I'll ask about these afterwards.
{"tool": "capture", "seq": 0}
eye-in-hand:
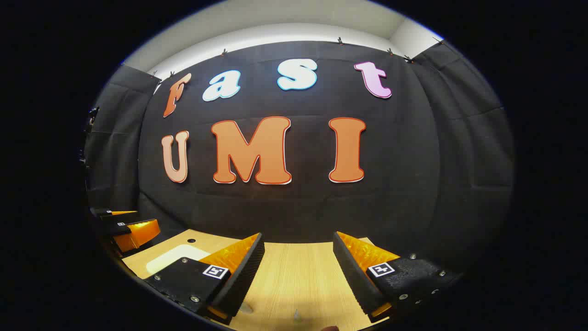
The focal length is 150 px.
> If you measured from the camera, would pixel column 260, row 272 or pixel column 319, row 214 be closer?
pixel column 260, row 272
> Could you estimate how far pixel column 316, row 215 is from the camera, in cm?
64.9 cm
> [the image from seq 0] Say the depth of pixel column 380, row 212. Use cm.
64.4 cm
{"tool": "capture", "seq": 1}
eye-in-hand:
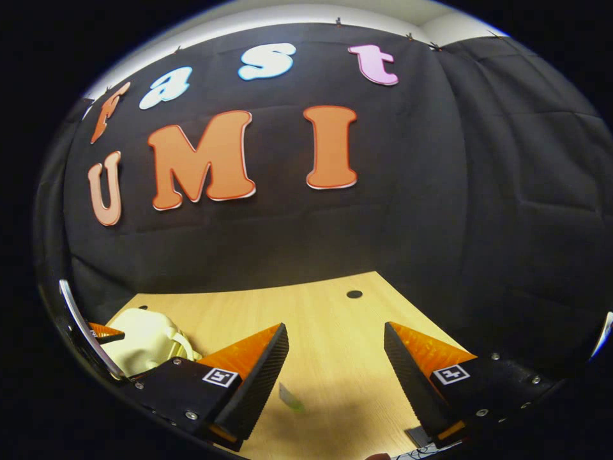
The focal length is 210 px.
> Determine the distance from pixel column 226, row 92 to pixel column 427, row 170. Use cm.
76.7 cm
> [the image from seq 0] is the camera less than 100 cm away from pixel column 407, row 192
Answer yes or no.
yes
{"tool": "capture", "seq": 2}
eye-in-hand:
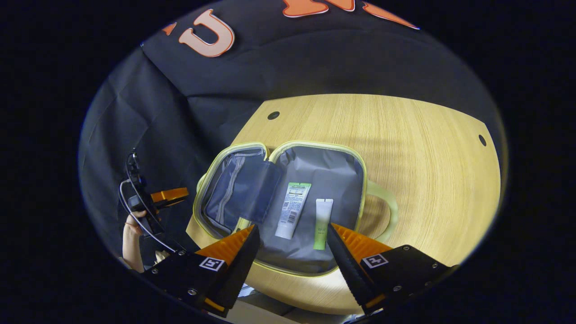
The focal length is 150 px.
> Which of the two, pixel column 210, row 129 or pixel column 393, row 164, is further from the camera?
pixel column 210, row 129
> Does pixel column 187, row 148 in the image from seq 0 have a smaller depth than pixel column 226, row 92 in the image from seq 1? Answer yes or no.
no
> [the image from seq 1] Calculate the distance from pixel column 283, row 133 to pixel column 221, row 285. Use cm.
62.9 cm
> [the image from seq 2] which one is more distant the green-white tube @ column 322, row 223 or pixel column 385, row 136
pixel column 385, row 136
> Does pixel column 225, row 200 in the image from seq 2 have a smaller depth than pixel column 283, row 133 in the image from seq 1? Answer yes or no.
yes
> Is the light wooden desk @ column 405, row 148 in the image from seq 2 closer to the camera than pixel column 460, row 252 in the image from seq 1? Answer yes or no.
yes
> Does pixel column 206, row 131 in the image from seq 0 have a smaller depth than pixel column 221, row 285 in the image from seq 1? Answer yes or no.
yes
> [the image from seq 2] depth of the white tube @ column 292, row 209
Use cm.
30.3 cm
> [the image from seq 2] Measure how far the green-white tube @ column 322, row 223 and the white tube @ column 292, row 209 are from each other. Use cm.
7.3 cm
